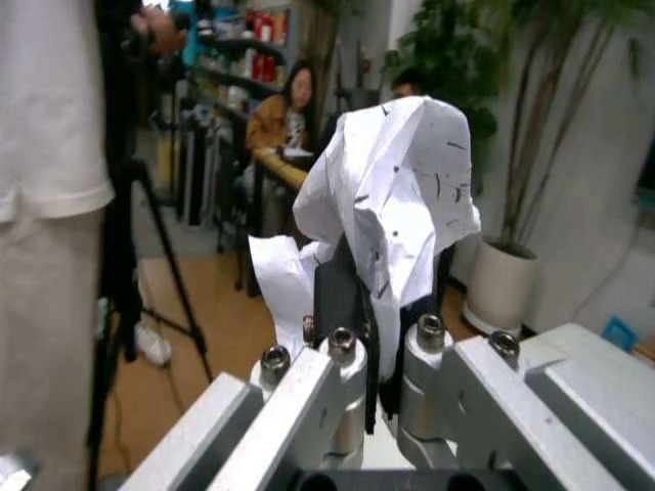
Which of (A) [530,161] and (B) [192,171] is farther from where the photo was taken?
(B) [192,171]

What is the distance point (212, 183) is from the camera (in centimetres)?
292.1

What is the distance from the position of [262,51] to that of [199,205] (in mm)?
1140

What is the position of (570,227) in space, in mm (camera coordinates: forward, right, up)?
(2228, 1672, 109)

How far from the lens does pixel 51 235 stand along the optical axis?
1.855ft

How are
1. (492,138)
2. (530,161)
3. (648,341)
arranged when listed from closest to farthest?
1. (648,341)
2. (530,161)
3. (492,138)

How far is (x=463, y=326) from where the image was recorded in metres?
2.39

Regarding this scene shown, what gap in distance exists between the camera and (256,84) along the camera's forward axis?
279.8 centimetres

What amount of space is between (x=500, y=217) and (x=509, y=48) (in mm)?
966

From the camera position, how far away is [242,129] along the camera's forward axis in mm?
2451

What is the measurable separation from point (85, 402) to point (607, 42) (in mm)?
2795

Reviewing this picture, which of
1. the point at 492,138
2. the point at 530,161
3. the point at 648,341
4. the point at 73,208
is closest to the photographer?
the point at 73,208

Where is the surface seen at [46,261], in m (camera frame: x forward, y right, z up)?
(0.574, -0.481, -0.016)

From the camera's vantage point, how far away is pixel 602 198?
2.08 m

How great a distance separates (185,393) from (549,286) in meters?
2.40

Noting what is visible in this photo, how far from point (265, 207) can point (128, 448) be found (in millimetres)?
1273

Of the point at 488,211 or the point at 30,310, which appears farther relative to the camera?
the point at 488,211

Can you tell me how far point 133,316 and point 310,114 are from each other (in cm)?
174.1

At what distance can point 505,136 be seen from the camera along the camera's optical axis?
8.584 feet

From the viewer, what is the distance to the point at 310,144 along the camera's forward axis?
234.4 cm

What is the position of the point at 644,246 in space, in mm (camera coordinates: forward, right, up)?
(1919, 1869, 13)

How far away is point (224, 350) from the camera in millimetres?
1844

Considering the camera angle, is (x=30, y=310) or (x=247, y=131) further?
(x=247, y=131)
